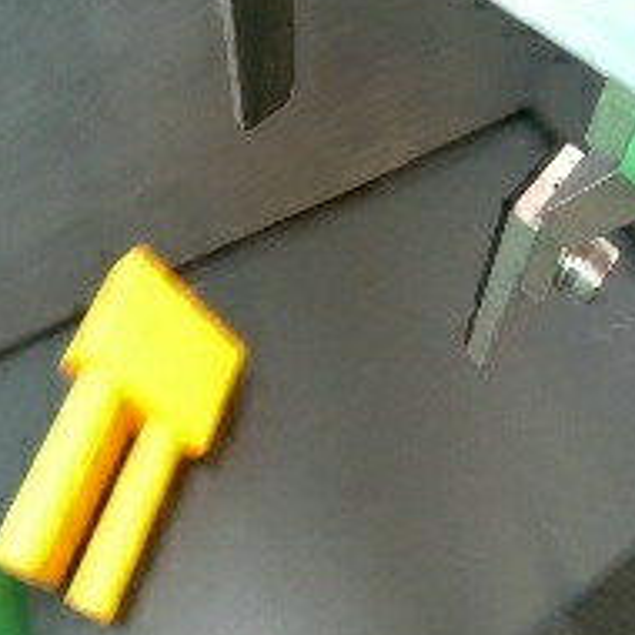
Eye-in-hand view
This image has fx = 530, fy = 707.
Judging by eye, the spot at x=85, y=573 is 20.8 cm from the camera.
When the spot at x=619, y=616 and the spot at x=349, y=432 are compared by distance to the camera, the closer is the spot at x=619, y=616.
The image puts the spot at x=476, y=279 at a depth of 30.0 cm.
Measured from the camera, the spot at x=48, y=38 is 26.6 cm away.
